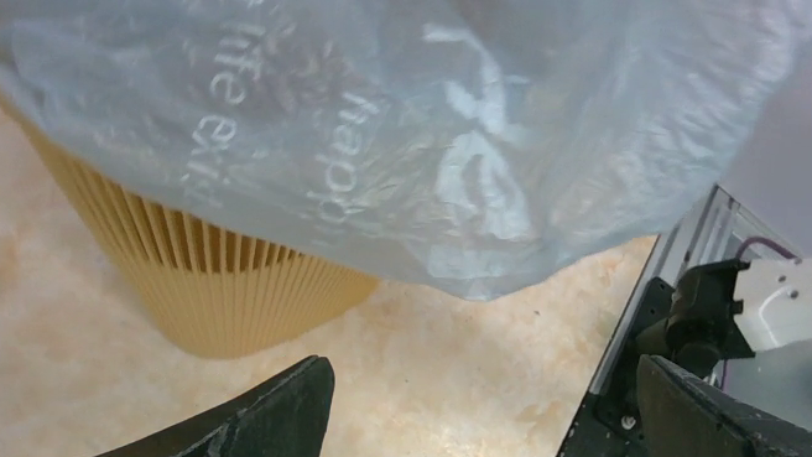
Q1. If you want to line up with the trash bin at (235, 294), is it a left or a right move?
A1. Left

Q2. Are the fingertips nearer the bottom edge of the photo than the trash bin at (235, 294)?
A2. Yes

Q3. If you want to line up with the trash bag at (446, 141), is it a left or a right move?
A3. Left

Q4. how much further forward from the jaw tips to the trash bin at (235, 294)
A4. 10.4 cm

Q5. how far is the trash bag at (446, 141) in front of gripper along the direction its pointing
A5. 6.1 cm

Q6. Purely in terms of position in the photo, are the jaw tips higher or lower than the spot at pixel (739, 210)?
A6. Lower

